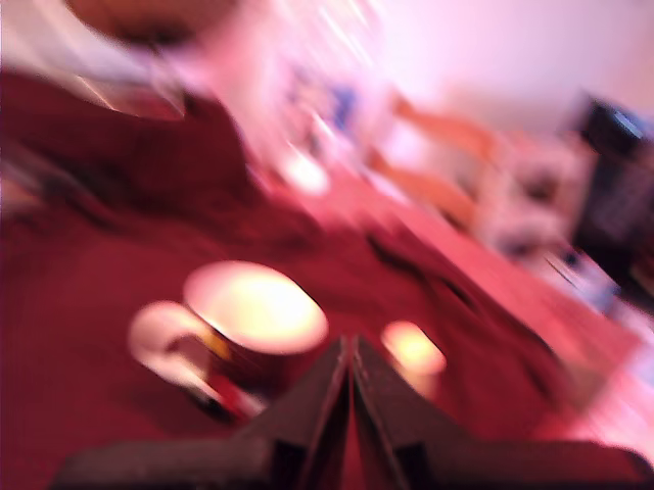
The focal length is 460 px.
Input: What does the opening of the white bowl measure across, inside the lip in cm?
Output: 7.5 cm
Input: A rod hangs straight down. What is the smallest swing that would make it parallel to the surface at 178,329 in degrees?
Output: 4°
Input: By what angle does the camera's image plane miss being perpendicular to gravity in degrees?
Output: 64°
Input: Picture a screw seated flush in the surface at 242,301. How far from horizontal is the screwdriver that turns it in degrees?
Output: 14°
